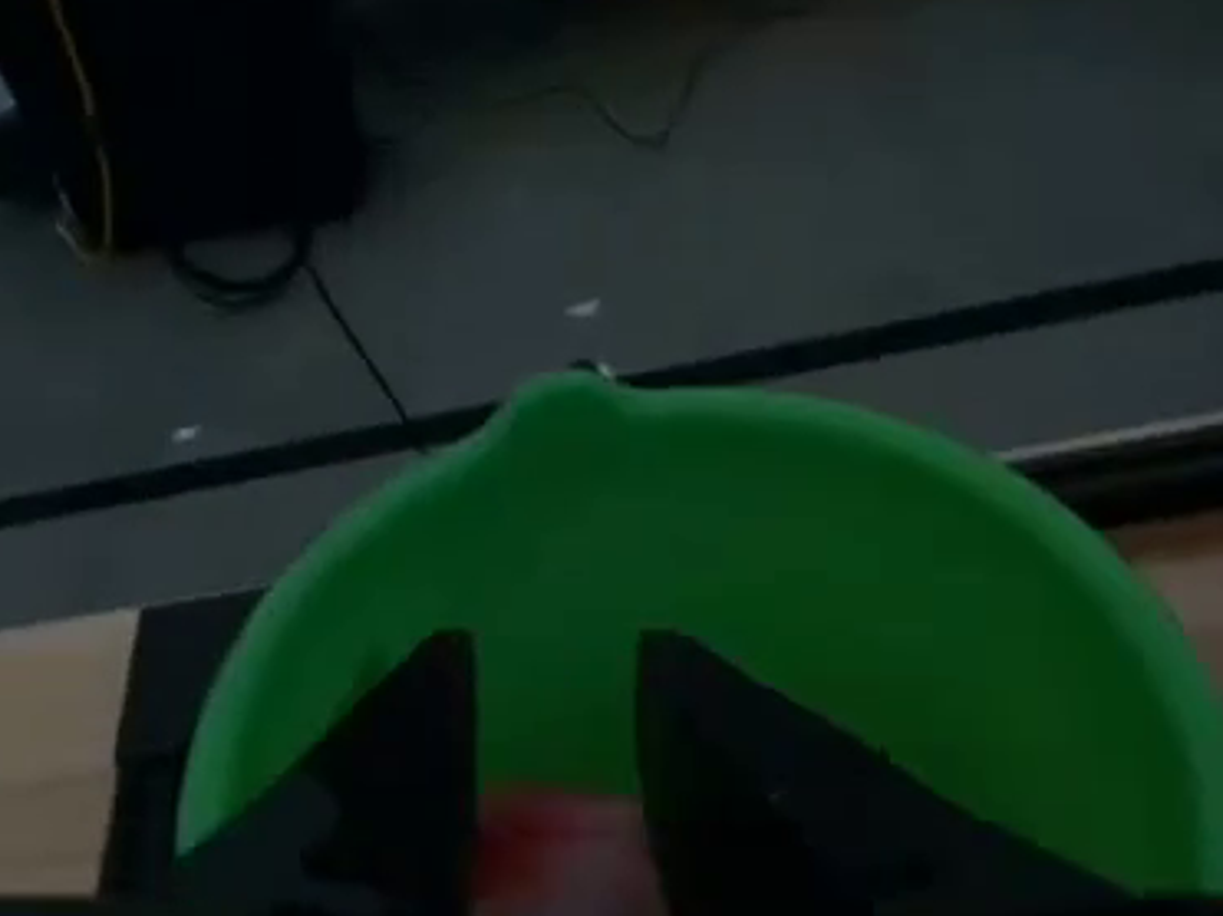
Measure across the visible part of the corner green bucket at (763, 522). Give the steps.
True span: about 16.4 cm
Edge pixels: (257, 607), (1189, 646)
Span in the image = sqrt((1189 - 257)^2 + (646 - 607)^2) = 933 px
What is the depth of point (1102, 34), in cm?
208.0
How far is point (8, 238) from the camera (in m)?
2.40
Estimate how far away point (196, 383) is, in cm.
189.4
